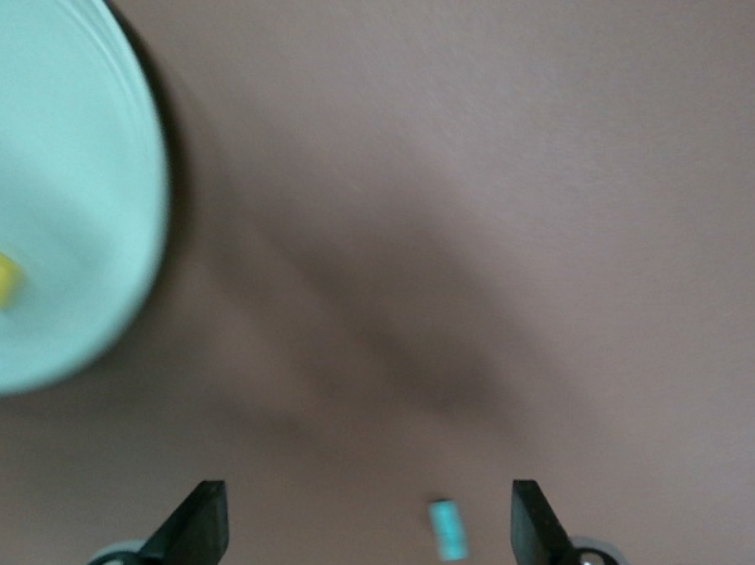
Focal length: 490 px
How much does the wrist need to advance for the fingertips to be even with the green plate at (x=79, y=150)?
2.0 inches

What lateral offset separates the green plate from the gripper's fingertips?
5.0 inches left

